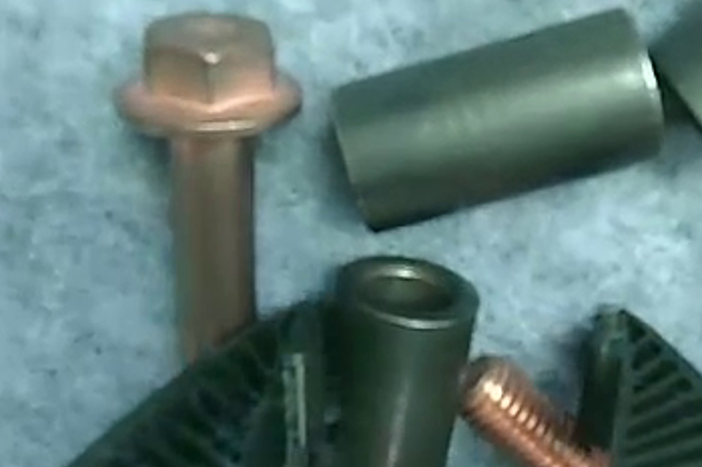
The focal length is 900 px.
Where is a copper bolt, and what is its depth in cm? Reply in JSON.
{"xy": [207, 183], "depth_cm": 10.2}
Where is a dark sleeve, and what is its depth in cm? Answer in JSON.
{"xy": [382, 405], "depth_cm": 10.4}
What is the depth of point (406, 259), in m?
0.115
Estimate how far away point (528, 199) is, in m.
0.113
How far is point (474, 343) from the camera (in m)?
0.120
